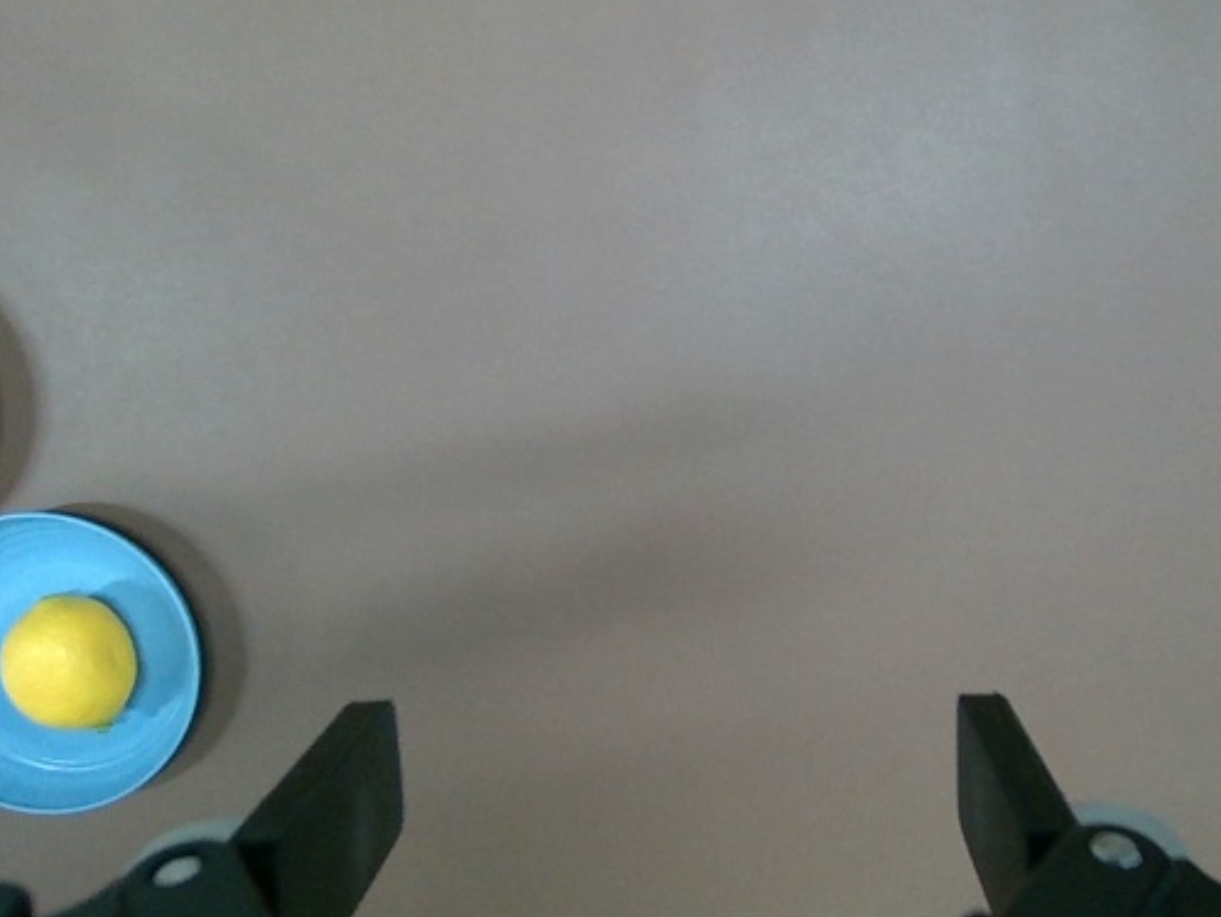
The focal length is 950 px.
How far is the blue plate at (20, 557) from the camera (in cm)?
63.8
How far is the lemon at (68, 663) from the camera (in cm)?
58.9
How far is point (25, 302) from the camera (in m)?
0.603
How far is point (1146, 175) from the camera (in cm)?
59.0
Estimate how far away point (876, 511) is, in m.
0.612
